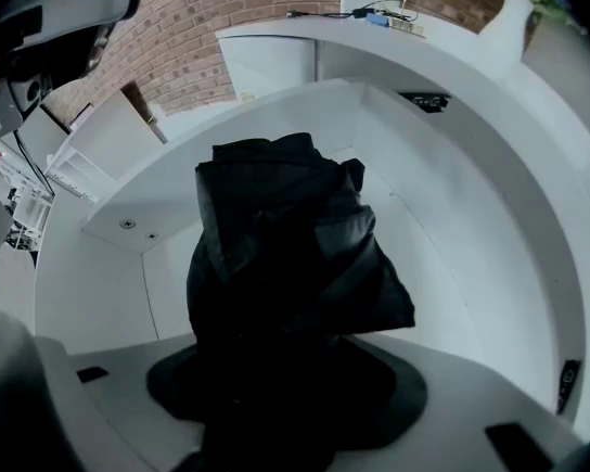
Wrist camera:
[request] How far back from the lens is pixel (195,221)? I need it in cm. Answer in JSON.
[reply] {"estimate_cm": 15.9}
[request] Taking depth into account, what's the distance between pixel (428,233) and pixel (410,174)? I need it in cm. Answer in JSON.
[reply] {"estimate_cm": 6.0}
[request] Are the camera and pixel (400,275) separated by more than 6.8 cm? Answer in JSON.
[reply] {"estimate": true}
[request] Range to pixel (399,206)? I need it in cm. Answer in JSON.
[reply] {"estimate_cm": 15.1}
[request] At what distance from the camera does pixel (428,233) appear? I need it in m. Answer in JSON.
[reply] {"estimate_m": 0.136}
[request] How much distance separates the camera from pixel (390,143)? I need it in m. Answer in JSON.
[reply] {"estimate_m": 0.129}
